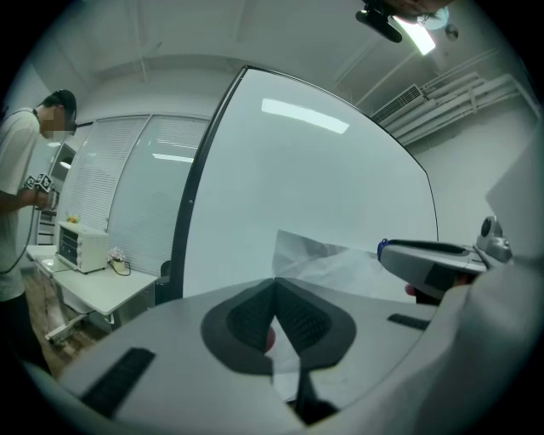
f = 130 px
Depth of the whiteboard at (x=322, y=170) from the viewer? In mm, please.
211 mm or so.
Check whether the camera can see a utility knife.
no
